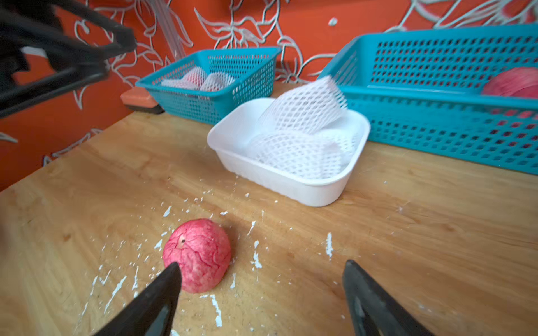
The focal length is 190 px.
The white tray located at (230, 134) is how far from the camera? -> 39.0 cm
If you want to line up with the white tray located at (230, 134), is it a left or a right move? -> left
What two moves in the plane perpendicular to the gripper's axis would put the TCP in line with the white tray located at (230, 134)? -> left: 7.0 cm / down: 3.6 cm
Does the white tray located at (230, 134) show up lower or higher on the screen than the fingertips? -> higher
